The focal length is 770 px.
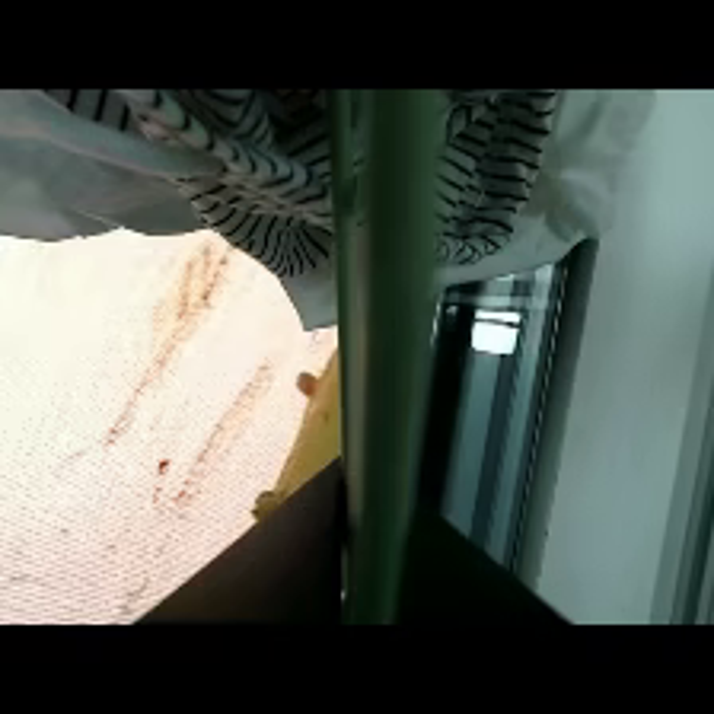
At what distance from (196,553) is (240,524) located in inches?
0.77

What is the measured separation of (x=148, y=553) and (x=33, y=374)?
0.075 meters

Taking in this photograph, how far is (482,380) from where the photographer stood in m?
0.296

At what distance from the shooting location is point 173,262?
267 mm

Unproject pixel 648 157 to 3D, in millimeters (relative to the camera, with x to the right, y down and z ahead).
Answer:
(126, -84, 306)

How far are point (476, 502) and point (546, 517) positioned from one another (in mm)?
31

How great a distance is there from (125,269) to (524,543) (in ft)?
0.605

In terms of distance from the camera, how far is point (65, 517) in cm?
27.0

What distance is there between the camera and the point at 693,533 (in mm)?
324

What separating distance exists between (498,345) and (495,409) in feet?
0.081

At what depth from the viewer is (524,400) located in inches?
11.81

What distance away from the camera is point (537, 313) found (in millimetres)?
299

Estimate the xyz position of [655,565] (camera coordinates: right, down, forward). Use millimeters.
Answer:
(135, 83, 321)

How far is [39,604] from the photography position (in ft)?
0.876

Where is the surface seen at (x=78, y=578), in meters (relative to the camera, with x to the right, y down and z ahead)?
(-0.090, 0.074, 0.271)

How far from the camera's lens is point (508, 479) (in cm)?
30.1

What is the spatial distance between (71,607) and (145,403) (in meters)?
0.076

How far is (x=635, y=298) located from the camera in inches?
12.11
